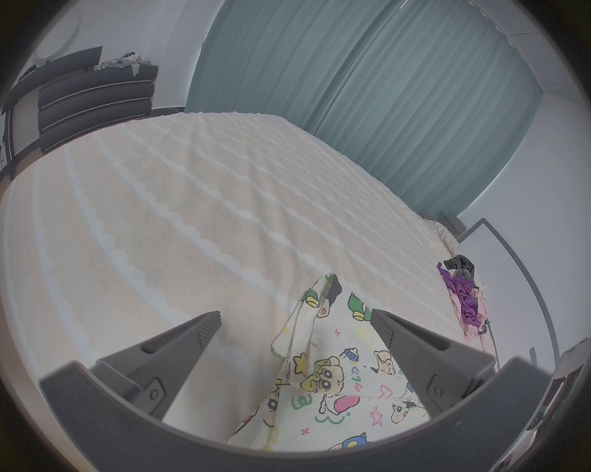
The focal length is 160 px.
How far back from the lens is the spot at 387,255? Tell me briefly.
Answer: Approximately 358 millimetres.
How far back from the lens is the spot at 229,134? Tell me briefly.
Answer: Approximately 401 millimetres.
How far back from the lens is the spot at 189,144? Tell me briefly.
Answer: Approximately 276 millimetres.
